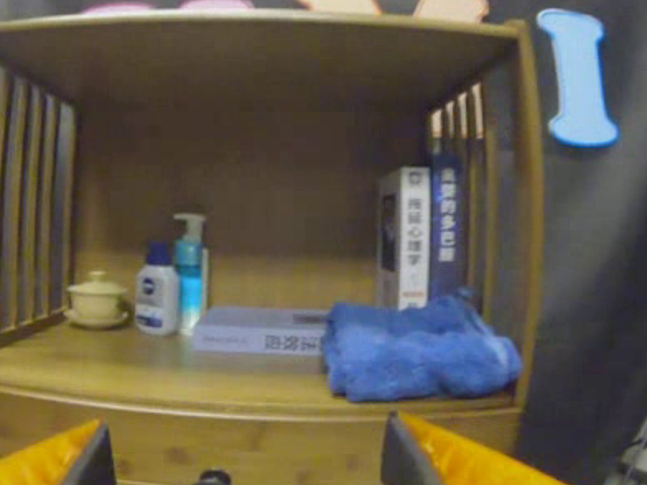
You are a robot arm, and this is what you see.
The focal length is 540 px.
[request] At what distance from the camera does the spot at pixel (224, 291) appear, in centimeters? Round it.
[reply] Around 79 centimeters.
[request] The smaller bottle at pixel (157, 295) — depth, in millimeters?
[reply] That's 680 millimeters.
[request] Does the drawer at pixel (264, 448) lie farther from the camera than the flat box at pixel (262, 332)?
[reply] No.
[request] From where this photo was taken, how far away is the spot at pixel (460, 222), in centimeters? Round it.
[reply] I'd say 63 centimeters.
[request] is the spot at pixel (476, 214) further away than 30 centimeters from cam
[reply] Yes.
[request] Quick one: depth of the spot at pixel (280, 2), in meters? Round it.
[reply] The camera is 0.84 meters from the spot at pixel (280, 2).
